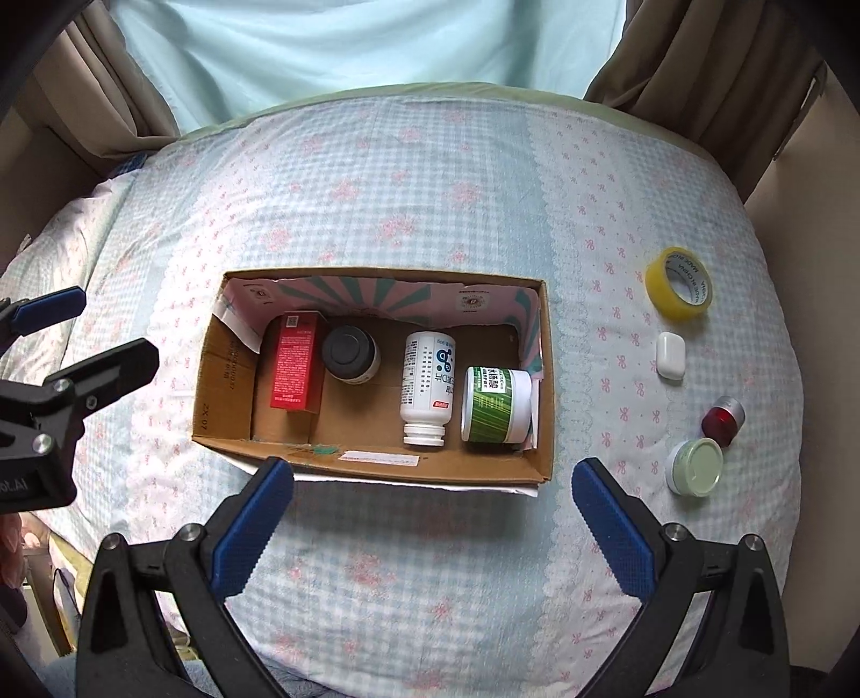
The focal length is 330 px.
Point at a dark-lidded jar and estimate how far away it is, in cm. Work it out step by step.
Pixel: (350, 355)
Opposite edges: (324, 339), (377, 371)
Span in the image = √((377 − 324)² + (371 − 339)²) = 62 px
Real span ≈ 6.2 cm
Depth = focal length × real span ÷ span in the image = 330 × 6.2 ÷ 62 = 33.0 cm
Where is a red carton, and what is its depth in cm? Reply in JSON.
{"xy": [295, 362], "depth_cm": 31.4}
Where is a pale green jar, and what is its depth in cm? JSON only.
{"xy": [694, 465], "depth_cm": 26.8}
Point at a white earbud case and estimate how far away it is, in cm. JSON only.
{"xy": [672, 355], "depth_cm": 31.9}
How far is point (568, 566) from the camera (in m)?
0.28
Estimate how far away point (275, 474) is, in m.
0.10
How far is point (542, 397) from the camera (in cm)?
24.8
